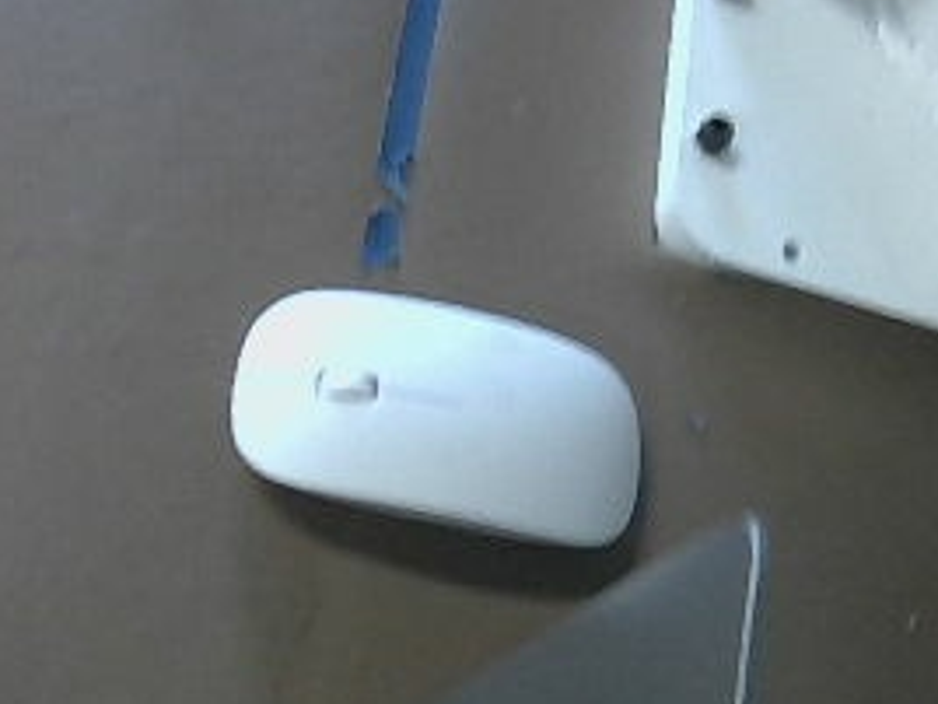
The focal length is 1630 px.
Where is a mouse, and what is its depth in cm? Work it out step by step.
Position in the image: (397, 404)
Endpoints: (236, 369), (640, 453)
Size in pixels = √((640 − 236)² + (453 − 369)²) = 413 px
Real size ≈ 10.9 cm
Depth = focal length × real size ÷ size in pixels = 1630 × 10.9 ÷ 413 = 43.0 cm
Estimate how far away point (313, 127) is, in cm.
45.7
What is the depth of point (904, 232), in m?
0.491
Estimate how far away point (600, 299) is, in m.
0.466
